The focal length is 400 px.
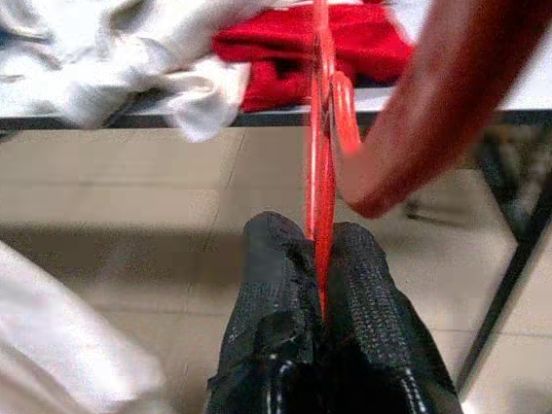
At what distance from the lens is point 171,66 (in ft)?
1.270

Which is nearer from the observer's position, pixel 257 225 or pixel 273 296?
pixel 273 296

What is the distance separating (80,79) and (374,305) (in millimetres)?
380

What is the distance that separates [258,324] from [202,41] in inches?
15.50

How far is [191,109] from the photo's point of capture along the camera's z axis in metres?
0.370

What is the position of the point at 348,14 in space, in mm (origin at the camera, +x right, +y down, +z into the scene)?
(83, -223, 448)

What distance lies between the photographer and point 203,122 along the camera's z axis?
0.377 metres

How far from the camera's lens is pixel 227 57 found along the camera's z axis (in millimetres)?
401

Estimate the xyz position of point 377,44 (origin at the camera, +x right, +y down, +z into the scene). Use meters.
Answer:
(0.113, -0.181, 0.432)

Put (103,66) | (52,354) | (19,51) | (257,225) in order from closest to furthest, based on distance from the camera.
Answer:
(257,225) → (52,354) → (103,66) → (19,51)

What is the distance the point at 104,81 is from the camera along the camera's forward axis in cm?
36.3

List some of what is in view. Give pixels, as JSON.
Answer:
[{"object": "hanger", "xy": [319, 137]}]

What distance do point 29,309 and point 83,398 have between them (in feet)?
0.261

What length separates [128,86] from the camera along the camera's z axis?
1.217 ft

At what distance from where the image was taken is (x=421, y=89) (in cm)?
5.8

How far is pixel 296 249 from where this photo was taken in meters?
0.075

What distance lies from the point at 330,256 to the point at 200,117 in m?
0.321

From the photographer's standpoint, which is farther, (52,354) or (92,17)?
(92,17)
